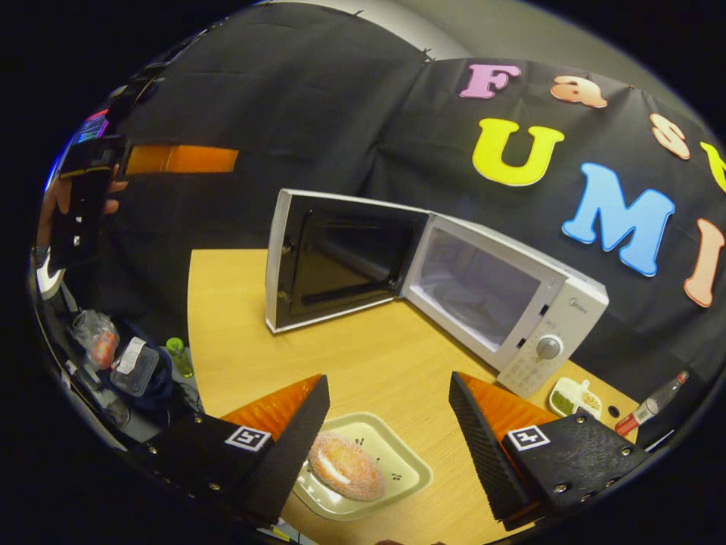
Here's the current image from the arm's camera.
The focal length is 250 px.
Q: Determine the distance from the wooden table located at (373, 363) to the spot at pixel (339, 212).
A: 26.2 centimeters
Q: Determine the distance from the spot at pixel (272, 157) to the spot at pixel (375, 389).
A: 123.6 centimeters
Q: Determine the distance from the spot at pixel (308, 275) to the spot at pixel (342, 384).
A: 18.4 centimeters
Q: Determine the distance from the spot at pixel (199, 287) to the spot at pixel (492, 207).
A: 89.1 centimeters
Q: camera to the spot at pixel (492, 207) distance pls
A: 72.6 centimeters
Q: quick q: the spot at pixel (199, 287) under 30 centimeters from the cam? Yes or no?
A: No
